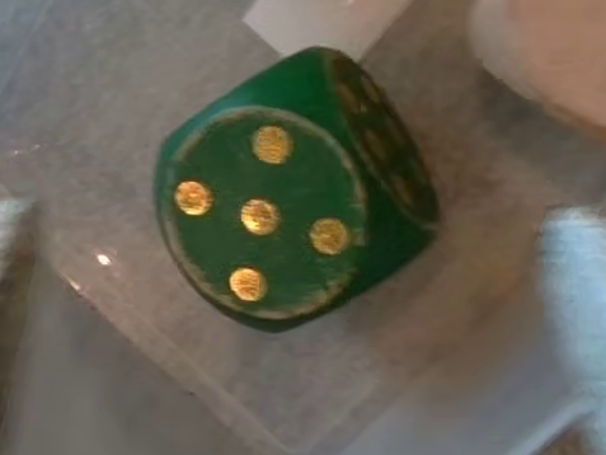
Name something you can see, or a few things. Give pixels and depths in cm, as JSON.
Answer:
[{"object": "green die", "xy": [289, 202], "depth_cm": 18.0}]

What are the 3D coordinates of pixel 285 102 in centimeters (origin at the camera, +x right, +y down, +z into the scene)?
(-0.4, -2.6, 17.8)

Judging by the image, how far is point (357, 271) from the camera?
0.593 ft

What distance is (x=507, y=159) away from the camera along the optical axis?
218 mm

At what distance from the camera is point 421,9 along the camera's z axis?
217 mm

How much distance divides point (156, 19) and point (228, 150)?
0.261 feet

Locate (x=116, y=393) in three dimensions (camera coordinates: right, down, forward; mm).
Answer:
(-64, 57, 273)

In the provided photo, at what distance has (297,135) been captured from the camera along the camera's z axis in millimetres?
176

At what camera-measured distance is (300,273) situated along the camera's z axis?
0.598ft

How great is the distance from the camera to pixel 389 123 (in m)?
0.203

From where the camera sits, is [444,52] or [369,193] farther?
[444,52]

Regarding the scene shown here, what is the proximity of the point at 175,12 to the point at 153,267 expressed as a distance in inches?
3.08

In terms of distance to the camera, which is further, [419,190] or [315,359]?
[315,359]

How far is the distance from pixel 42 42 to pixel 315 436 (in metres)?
0.150

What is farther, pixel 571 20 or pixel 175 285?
pixel 175 285

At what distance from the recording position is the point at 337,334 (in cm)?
24.2

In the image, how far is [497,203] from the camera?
8.72 inches

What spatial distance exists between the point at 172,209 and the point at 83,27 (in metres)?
0.093
